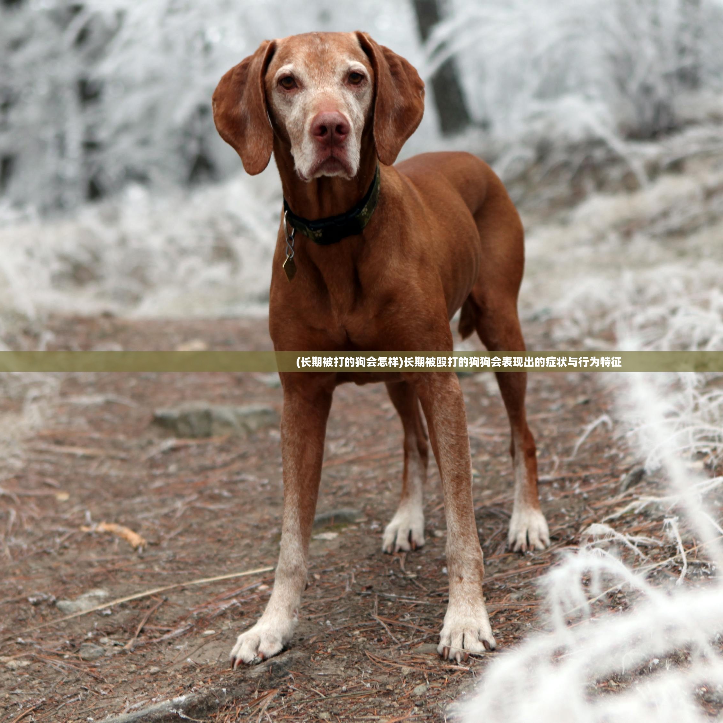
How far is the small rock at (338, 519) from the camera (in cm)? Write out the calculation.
Edges: (313, 521), (362, 513)
Physical span: about 20.3 cm
Span in the image = sqrt((362 - 313)^2 + (521 - 513)^2) = 50 px
Focal length: about 840 px
Depth = focal length * physical span / span in the image = 840 * 20.3 / 50 = 341.0 cm
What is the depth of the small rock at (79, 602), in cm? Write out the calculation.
Edges: (59, 609), (108, 593)
Physical span: about 18.1 cm
Span in the image = sqrt((108 - 59)^2 + (609 - 593)^2) = 52 px
Depth = focal length * physical span / span in the image = 840 * 18.1 / 52 = 292.4 cm
